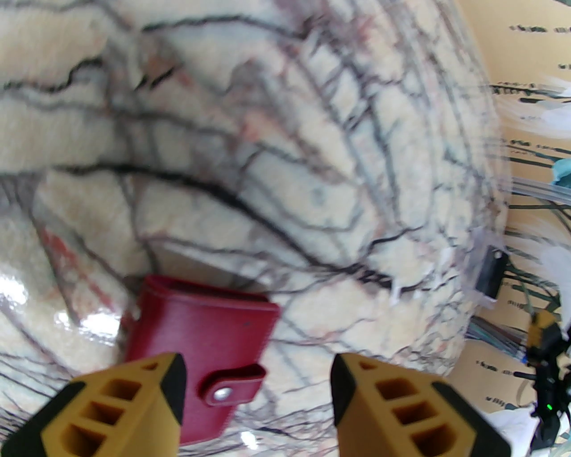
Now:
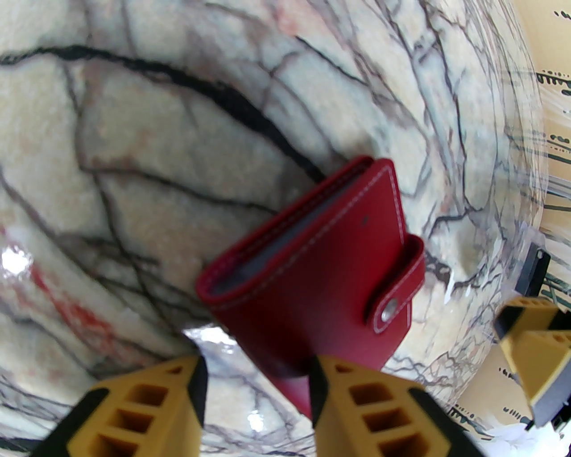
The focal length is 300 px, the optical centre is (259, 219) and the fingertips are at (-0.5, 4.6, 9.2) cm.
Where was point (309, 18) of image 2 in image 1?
[264, 125]
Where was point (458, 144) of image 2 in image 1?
[388, 183]
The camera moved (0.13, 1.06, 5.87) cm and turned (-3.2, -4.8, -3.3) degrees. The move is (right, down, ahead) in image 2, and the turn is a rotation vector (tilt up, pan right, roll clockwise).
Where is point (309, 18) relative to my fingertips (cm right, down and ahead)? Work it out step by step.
In image 1: (264, 125)
Lens distortion: too large to triangulate
Estimated depth ≈ 7.5 cm
Right of the camera ≈ 1.6 cm
Down from the camera ≈ -6.3 cm
Offset = (right, down, depth) - fingertips = (1.6, -6.3, 7.5) - (-0.5, 4.6, 9.2) = (2.1, -10.9, -1.7) cm
Would the fingertips close on that exact spot? no
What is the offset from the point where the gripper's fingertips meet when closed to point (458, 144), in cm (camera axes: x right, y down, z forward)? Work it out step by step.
In image 1: (388, 183)
Lens distortion: too large to triangulate
Estimated depth ≈ 13.5 cm
Right of the camera ≈ 11.3 cm
Down from the camera ≈ -4.3 cm
Offset = (right, down, depth) - fingertips = (11.3, -4.3, 13.5) - (-0.5, 4.6, 9.2) = (11.8, -8.9, 4.3) cm
Would the fingertips close on that exact spot? no
